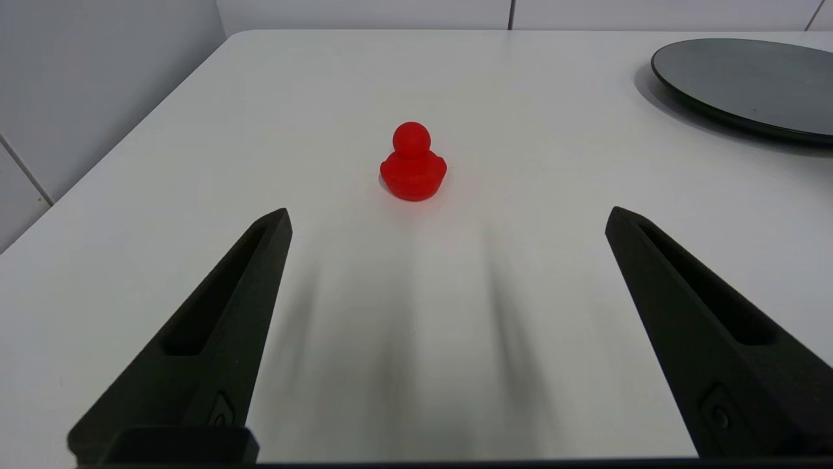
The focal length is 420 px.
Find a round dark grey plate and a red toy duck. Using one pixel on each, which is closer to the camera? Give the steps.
Round dark grey plate: pixel (756, 82), depth: about 42.2 cm
Red toy duck: pixel (412, 168), depth: about 27.9 cm
Compare the depths: 27.9 < 42.2
Answer: red toy duck
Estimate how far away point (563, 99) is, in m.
0.410
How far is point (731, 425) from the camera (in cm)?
7.3
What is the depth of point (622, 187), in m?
0.303
